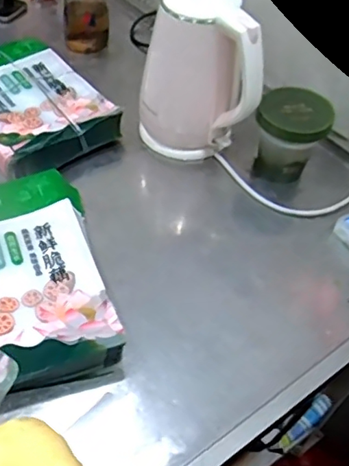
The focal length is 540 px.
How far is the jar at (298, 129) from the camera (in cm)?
79.0
